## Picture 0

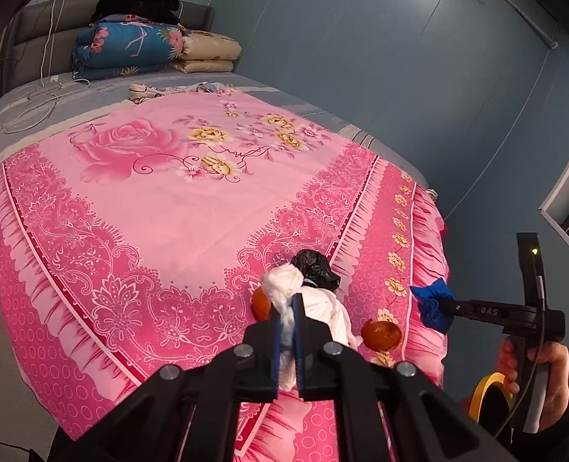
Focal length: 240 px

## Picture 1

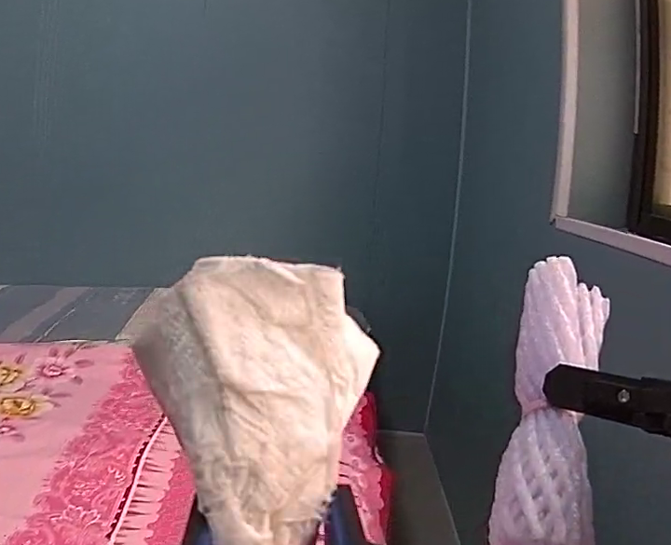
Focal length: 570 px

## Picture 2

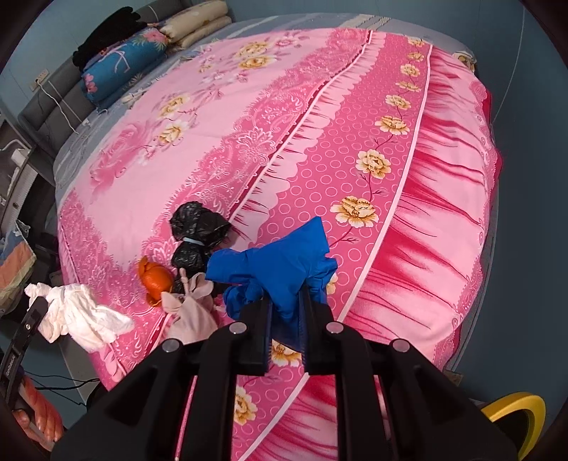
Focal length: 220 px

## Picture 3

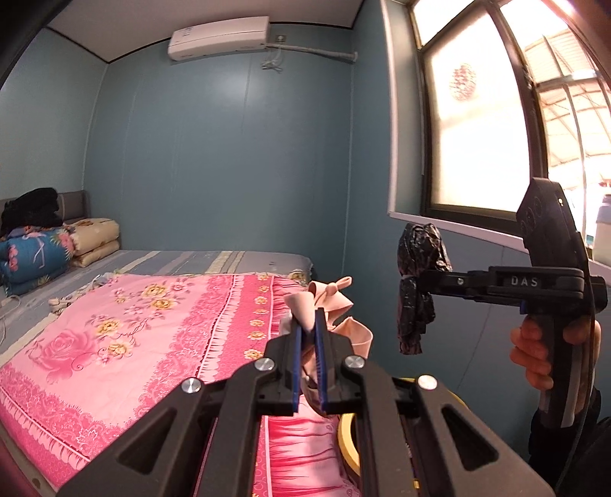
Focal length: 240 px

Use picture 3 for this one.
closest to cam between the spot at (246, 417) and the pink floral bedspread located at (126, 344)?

The spot at (246, 417)

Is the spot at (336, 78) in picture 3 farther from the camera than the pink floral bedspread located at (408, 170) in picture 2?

Yep

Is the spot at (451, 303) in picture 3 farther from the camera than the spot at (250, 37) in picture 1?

Nope

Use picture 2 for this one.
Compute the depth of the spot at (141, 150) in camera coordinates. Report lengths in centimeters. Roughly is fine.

45 centimetres

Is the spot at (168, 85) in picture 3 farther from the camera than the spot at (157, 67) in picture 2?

Yep

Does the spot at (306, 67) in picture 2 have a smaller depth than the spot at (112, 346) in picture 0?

Nope

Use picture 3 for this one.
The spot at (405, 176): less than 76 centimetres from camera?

Nope

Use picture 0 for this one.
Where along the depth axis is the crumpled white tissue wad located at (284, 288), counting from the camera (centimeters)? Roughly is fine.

11 centimetres

